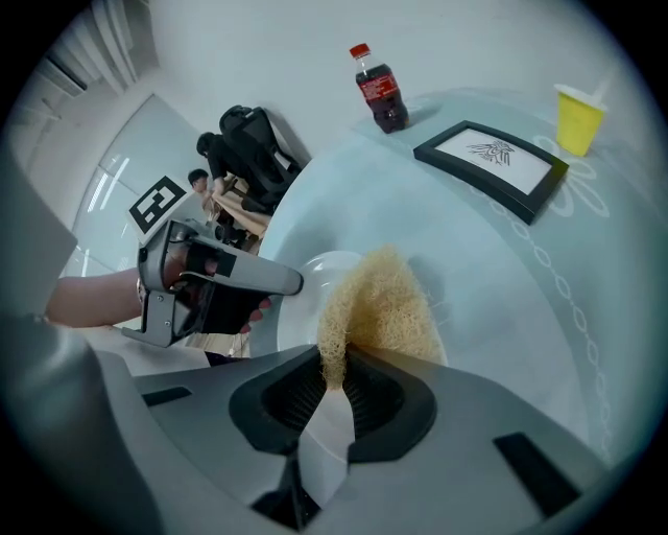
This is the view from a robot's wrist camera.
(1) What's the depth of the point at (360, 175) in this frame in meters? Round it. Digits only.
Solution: 0.21
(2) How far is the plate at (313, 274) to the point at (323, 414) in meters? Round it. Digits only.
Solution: 0.13
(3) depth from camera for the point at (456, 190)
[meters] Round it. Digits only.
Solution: 0.12
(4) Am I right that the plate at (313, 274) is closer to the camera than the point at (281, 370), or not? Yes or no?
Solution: no
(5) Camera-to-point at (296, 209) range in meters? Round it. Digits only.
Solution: 0.26
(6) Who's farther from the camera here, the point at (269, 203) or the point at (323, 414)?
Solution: point at (269, 203)
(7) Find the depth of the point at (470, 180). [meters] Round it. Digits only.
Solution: 0.12
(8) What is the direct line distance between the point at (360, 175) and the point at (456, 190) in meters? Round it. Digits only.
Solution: 0.13
